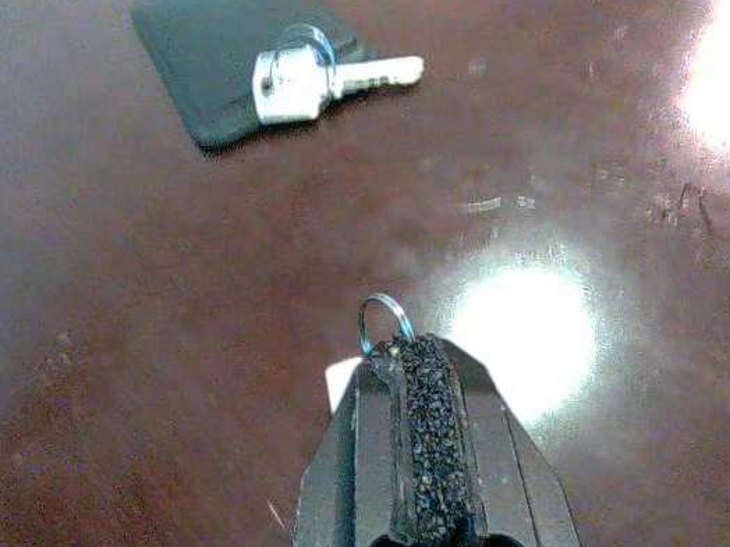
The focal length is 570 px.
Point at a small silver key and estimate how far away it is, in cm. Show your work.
Location: (293, 84)
Opposite edges: (252, 92), (422, 62)
Span in pixels = √((422 − 252)² + (92 − 62)²) = 173 px
True span ≈ 5.7 cm
Depth = focal length × true span / span in pixels = 570 × 5.7 / 173 = 18.8 cm
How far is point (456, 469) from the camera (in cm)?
7.1
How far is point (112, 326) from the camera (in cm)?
15.2
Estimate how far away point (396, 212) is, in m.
0.16
